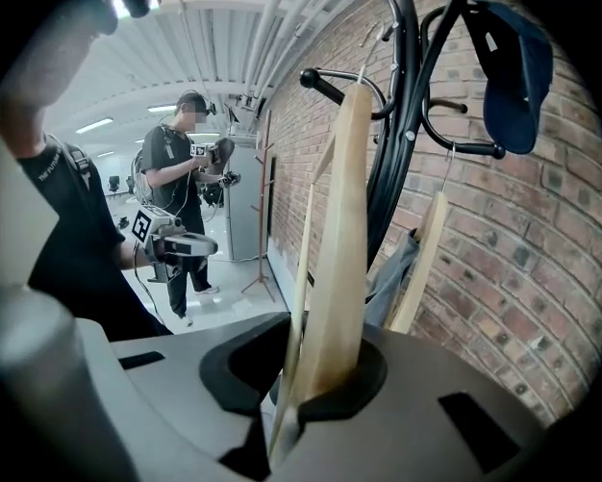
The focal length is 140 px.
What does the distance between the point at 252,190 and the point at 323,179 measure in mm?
1152

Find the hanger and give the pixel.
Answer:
(338, 247)

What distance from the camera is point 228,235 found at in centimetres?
176.0

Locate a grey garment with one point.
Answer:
(390, 276)

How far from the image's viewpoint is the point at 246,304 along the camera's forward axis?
140.4cm

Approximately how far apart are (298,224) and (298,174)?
1.312 feet

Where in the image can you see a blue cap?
[512, 64]

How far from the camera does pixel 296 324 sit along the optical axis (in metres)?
0.097

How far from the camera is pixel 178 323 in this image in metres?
1.088

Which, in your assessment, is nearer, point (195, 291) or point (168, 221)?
point (168, 221)

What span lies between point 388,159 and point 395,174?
2.6 cm

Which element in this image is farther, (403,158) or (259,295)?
(259,295)

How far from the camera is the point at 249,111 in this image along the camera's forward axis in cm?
245.0

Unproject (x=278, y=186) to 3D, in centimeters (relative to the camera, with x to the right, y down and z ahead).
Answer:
(-25.9, -63.1, 160.1)

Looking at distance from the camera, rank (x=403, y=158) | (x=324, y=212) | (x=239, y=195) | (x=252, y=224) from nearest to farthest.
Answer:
(x=403, y=158) < (x=324, y=212) < (x=239, y=195) < (x=252, y=224)

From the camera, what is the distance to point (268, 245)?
6.863 feet

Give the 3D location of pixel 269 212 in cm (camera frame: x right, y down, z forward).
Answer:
(-45.4, -42.0, 206.2)

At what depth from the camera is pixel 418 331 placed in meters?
0.337

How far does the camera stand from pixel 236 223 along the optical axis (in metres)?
1.741

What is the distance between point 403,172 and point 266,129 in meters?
1.157
